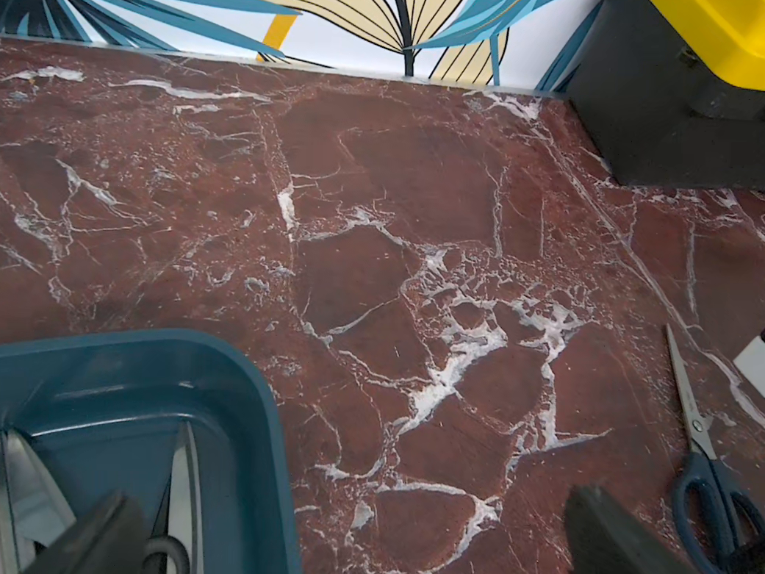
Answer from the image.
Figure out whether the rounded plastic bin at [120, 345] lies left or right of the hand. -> Hmm, left.
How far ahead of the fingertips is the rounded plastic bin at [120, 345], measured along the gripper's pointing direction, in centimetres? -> The rounded plastic bin at [120, 345] is 11.7cm ahead.
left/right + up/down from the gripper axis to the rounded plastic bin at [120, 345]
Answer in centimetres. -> Move the gripper 10.6cm to the left and 5.9cm down.
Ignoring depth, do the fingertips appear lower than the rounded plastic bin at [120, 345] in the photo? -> Yes.
